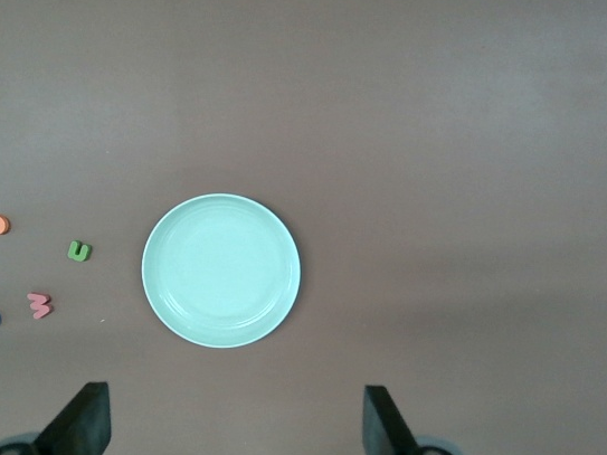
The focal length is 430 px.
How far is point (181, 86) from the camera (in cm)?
53.1
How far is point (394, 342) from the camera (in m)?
0.58
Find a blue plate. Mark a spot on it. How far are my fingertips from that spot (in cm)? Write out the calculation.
Where the fingertips would meet: pixel (240, 395), depth ≈ 16.4 cm
Blue plate: pixel (219, 261), depth ≈ 56.1 cm
Ahead = object depth − fingertip depth = 56.1 − 16.4 = 39.7 cm
Right of the fingertips ≈ -5.3 cm
Down from the fingertips ≈ -2.9 cm
Distance = √(ahead² + right² + down²) = √(39.7² + (-5.3)² + (-2.9)²) = 40.2 cm
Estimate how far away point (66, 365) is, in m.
0.59
